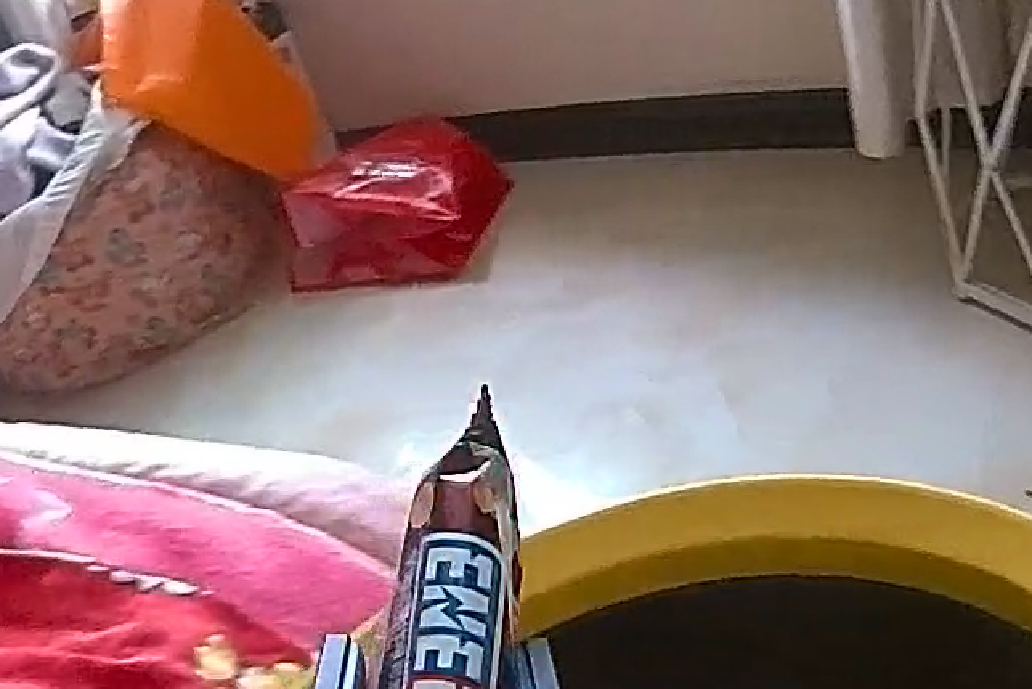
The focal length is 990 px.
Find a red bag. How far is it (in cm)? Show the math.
Pixel: (403, 209)
Edge pixels: (284, 217), (509, 190)
Size in the image = √((509 - 284)² + (217 - 190)²) = 227 px
Actual size ≈ 36.4 cm
Distance from the camera = focal length × actual size / size in the image = 990 × 36.4 / 227 = 158.7 cm
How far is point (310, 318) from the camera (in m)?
1.50
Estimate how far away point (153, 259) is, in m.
1.48
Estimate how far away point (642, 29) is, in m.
1.37
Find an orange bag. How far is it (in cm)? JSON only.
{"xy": [188, 65], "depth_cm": 141.6}
